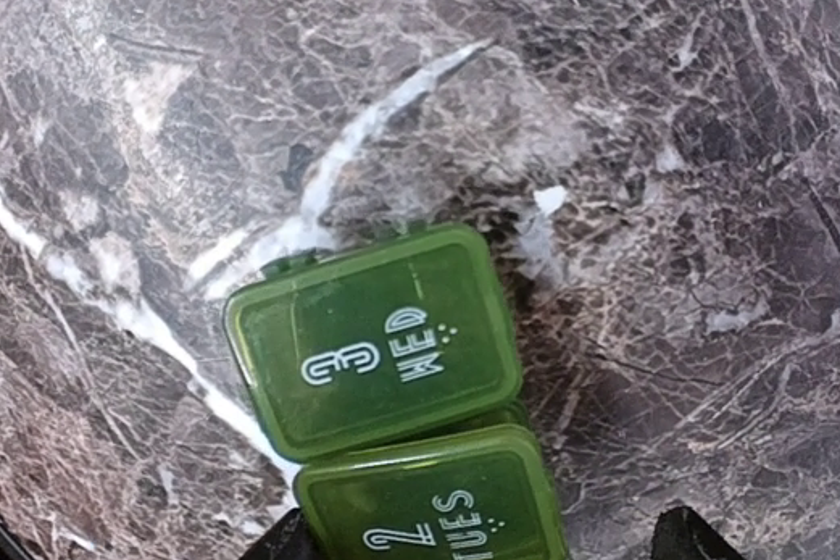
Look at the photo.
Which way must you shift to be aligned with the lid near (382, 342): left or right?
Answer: Left
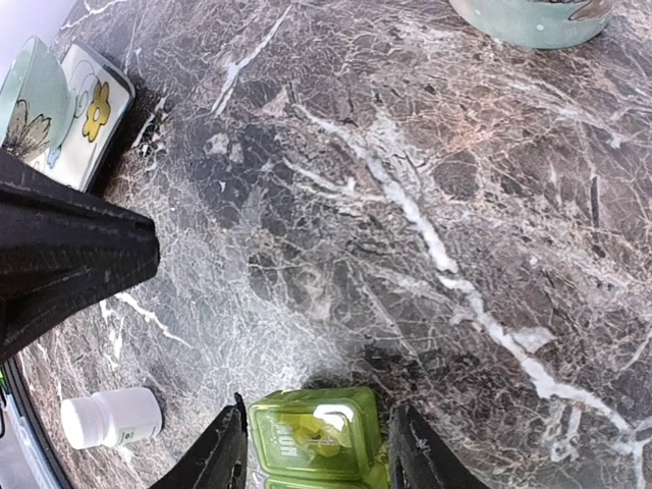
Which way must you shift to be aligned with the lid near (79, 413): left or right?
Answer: Left
